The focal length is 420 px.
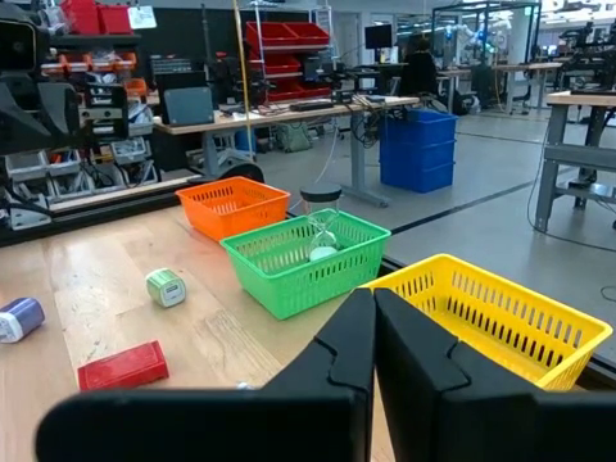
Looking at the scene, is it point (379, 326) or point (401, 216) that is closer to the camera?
point (379, 326)

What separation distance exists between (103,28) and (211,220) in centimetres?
194.2

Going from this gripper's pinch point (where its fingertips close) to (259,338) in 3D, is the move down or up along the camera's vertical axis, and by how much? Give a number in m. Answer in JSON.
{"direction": "down", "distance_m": 0.075}

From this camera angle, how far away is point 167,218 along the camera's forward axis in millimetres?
682

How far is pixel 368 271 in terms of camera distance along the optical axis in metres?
0.431

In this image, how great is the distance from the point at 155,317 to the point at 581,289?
1900 millimetres

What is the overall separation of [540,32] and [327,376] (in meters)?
5.527

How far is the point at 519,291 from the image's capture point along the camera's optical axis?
31.6 centimetres

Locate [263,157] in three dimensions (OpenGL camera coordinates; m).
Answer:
(-0.456, 0.774, -4.447)

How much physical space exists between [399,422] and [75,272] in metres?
0.545

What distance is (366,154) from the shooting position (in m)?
3.840

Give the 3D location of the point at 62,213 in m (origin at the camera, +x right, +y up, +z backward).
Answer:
(-0.398, 0.028, -0.699)

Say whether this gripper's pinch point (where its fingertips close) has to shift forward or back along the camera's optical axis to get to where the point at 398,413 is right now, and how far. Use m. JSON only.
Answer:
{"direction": "back", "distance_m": 0.030}

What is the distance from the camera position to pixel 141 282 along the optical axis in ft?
1.608

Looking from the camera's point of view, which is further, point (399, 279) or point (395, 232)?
point (395, 232)

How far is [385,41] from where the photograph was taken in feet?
15.570

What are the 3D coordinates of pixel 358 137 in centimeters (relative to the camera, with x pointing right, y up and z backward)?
(37.1, 67.2, -302.4)

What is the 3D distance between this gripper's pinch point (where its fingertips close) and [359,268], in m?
0.315

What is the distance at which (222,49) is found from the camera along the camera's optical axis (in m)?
3.851

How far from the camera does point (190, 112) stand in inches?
87.56

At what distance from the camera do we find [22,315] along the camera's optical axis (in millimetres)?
402

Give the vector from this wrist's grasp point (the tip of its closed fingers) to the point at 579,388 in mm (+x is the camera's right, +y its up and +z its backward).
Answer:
(175, -91, -174)

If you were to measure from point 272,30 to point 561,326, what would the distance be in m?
4.123

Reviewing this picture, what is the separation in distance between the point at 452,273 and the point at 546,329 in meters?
0.085

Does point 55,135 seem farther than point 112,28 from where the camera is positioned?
No

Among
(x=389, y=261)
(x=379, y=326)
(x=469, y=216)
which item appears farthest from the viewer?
(x=469, y=216)

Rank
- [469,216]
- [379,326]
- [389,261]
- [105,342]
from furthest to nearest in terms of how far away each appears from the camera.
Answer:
[469,216] → [389,261] → [105,342] → [379,326]
